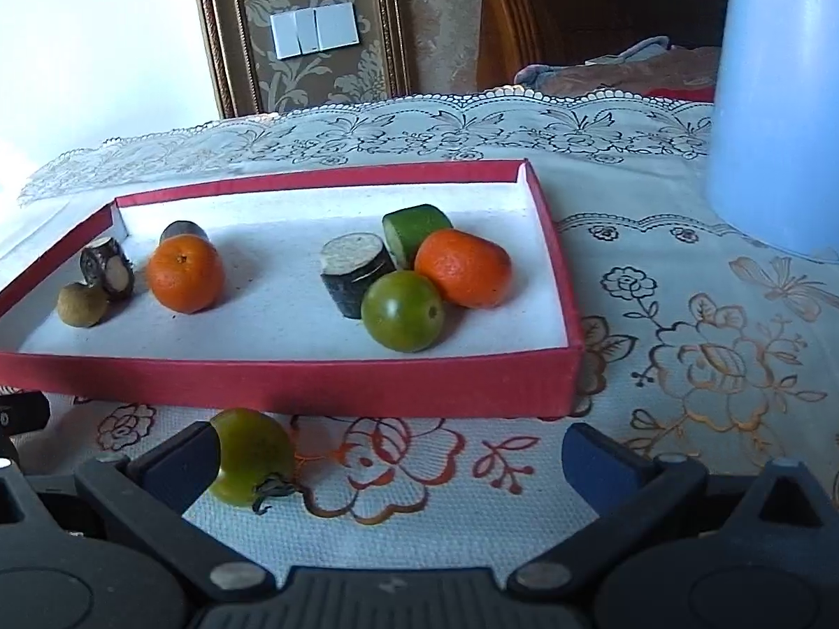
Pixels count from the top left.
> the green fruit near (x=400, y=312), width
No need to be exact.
33mm
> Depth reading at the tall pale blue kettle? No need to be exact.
224mm
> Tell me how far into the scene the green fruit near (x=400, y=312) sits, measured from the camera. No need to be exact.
210mm
